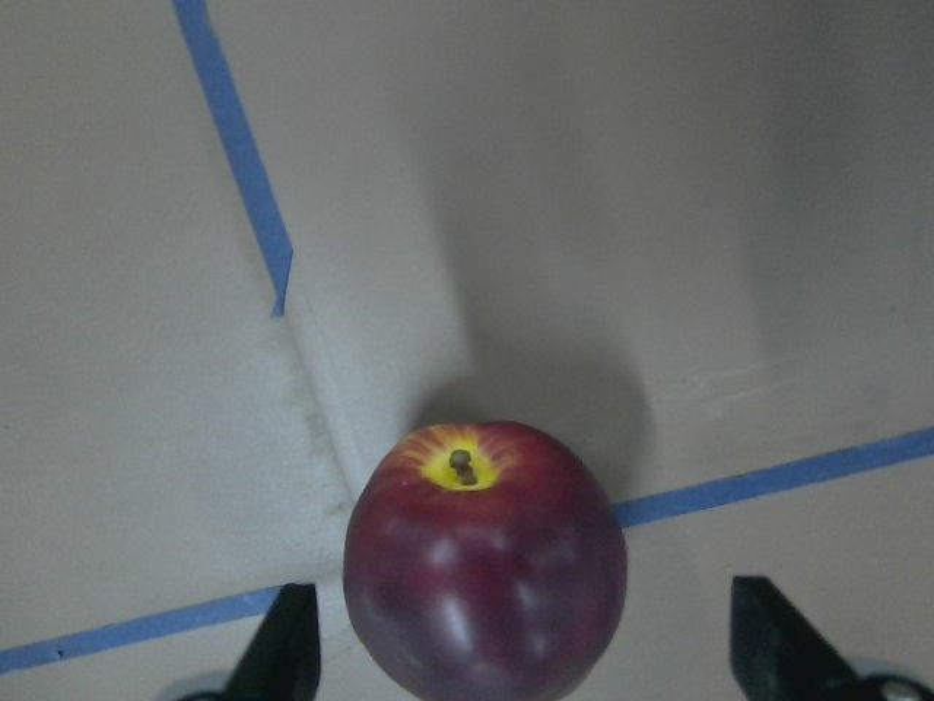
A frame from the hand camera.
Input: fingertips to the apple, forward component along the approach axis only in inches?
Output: 0.4 inches
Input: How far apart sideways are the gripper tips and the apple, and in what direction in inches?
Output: 0.3 inches to the left
